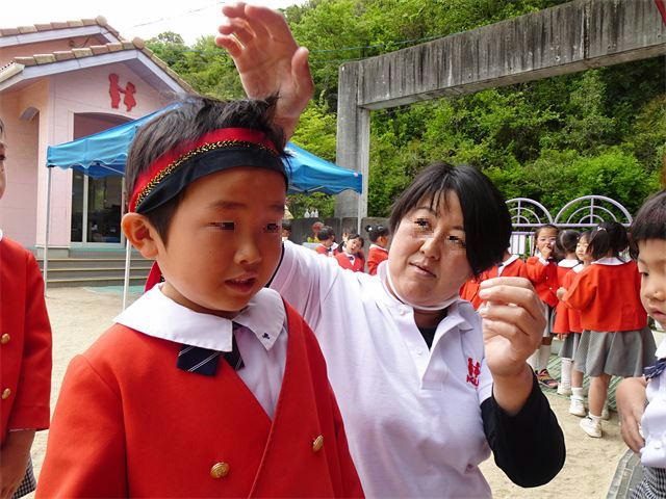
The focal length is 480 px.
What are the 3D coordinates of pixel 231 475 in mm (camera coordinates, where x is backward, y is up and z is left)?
(-815, -386, 173)

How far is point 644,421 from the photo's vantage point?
1.29 m

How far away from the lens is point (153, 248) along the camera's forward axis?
94cm

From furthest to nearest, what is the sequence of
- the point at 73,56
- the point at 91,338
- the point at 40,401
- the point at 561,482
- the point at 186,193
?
the point at 73,56, the point at 91,338, the point at 561,482, the point at 40,401, the point at 186,193

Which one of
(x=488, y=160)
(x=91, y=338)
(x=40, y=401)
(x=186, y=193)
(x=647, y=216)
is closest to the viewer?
(x=186, y=193)

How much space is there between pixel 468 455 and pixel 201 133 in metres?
0.93

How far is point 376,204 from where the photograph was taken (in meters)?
14.3

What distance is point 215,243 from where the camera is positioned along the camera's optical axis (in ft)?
2.79

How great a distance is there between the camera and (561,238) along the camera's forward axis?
5.25 metres

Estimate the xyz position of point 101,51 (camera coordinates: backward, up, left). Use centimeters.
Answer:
(-966, 400, 468)

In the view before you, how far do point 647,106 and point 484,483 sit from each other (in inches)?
658

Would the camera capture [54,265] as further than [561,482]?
Yes

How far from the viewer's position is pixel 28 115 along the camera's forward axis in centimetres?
1043

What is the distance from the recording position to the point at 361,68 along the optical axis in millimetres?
8281

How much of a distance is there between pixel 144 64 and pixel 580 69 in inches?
343

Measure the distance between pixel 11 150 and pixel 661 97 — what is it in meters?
17.3

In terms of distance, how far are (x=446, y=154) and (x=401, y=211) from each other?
1489 centimetres

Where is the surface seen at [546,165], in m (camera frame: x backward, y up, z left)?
(-13.95, 2.44, -6.24)

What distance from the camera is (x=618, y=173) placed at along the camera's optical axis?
41.6 feet

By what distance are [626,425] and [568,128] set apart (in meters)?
15.9

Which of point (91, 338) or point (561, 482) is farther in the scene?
point (91, 338)

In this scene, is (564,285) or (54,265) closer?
(564,285)

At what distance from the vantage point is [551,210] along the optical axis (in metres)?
13.6
